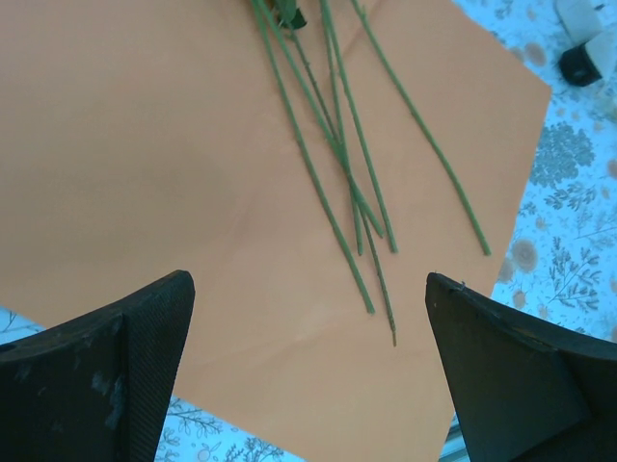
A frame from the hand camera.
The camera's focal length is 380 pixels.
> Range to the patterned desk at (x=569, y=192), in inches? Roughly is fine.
The depth of the patterned desk at (x=569, y=192) is 20 in.
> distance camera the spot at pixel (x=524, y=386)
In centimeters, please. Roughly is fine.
Seen from the camera, the spot at pixel (x=524, y=386) lies at a depth of 8 cm.
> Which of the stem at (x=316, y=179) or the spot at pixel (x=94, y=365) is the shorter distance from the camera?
Comparing the stem at (x=316, y=179) and the spot at pixel (x=94, y=365), the smaller distance from the camera belongs to the spot at pixel (x=94, y=365).
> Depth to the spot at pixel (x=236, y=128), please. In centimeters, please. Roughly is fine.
The distance between the lens and the spot at pixel (x=236, y=128) is 36 cm.
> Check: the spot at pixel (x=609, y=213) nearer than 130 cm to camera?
yes
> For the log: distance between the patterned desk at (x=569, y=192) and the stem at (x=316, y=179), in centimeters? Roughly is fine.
A string stretched from the patterned desk at (x=569, y=192) to the stem at (x=316, y=179) would measure 36 cm.
